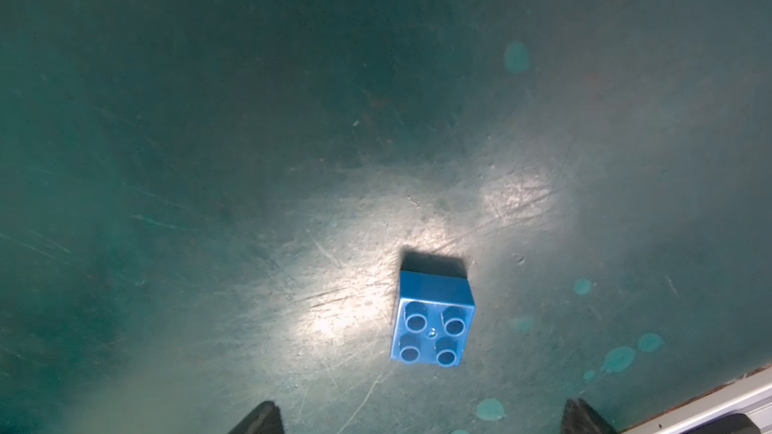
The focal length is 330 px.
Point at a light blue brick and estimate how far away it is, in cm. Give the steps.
Position in the image: (435, 298)
Edge pixels: (397, 316), (470, 324)
Size in the image = √((470 − 397)² + (324 − 316)²) = 73 px
Real size ≈ 3.1 cm
Distance = focal length × real size / size in the image = 330 × 3.1 / 73 = 14.0 cm
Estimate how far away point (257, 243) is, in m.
0.147
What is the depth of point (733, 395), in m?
0.207
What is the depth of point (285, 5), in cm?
11.4
